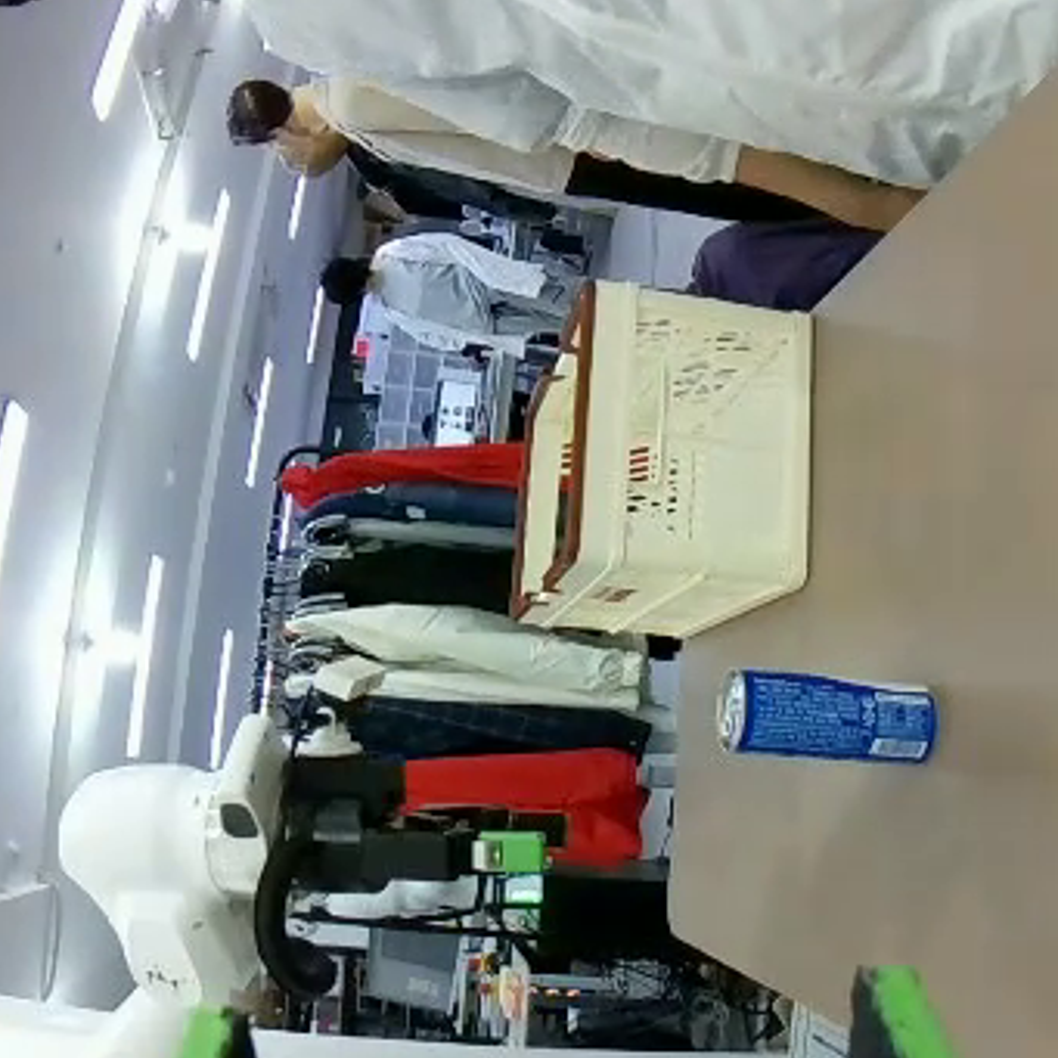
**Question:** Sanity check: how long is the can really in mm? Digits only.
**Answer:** 139

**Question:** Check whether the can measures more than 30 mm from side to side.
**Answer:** Yes

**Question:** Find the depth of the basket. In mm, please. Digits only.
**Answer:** 910

